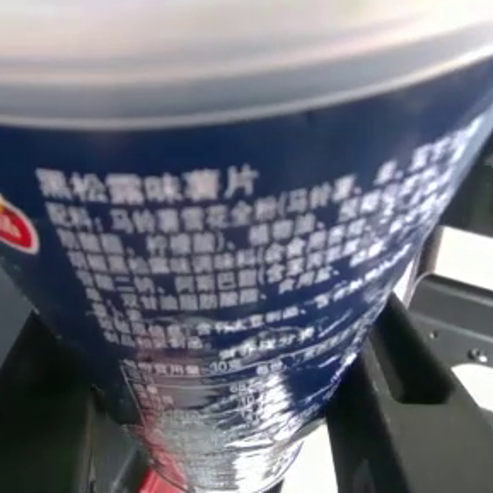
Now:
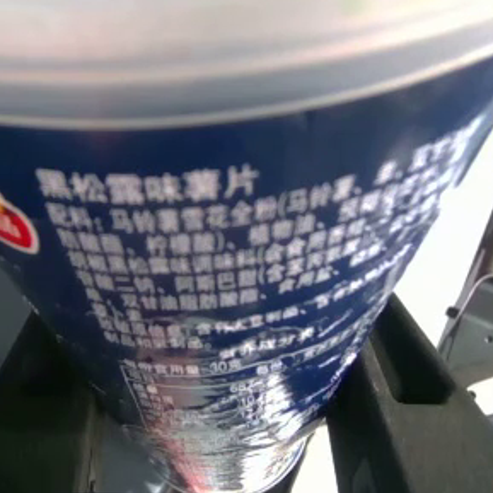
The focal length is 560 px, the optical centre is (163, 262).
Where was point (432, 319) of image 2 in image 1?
hidden
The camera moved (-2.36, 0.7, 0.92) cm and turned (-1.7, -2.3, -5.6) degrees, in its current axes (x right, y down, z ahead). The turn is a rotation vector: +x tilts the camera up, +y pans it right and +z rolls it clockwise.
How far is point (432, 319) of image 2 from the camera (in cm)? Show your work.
Match in image 1: hidden, so can't triangulate
Depth by eye ≈ 47.2 cm
